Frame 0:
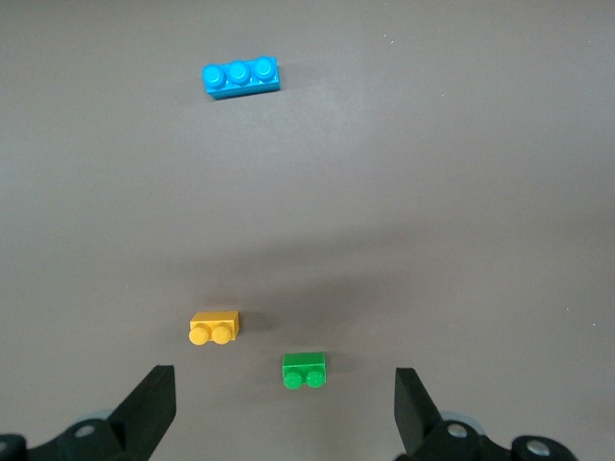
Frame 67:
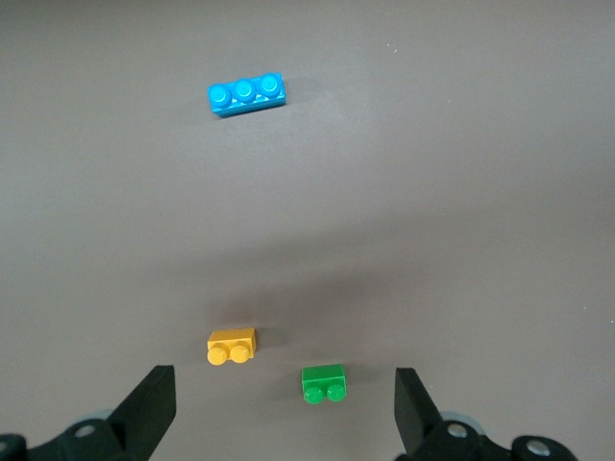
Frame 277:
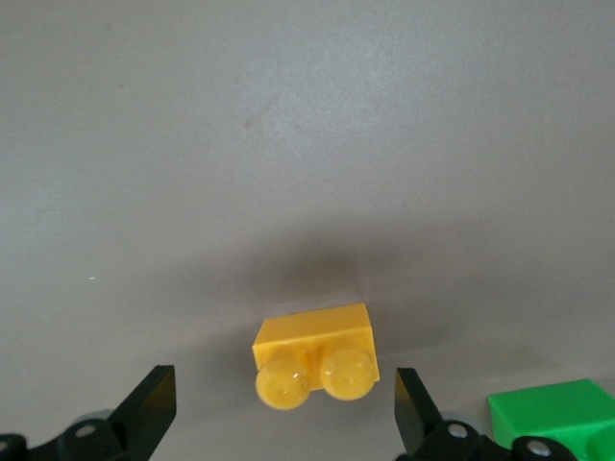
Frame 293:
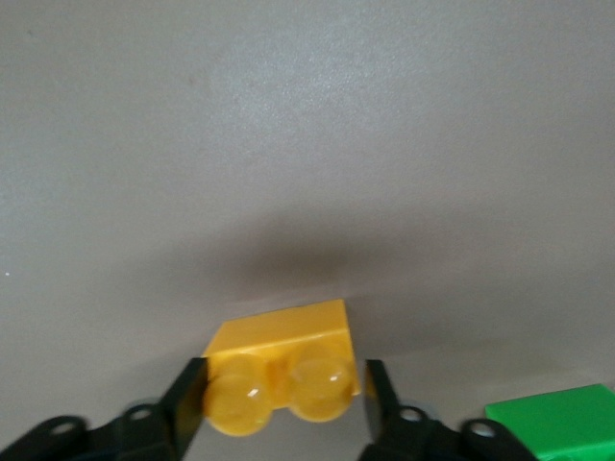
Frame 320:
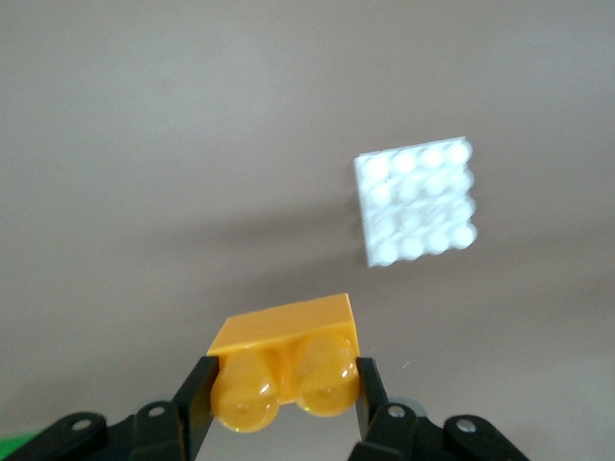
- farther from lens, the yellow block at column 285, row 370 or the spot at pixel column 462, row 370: the spot at pixel column 462, row 370
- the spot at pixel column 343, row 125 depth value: 40cm
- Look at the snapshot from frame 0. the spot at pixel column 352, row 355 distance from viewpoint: 59cm
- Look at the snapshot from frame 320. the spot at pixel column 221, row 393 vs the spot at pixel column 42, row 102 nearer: the spot at pixel column 221, row 393
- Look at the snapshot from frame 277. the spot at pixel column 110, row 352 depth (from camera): 24cm
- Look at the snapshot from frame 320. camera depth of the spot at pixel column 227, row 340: 15cm
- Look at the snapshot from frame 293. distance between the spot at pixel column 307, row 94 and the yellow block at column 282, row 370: 12cm
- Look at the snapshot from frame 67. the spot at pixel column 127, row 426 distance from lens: 11cm
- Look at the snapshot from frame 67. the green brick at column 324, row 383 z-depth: 54cm
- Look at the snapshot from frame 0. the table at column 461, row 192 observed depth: 54cm
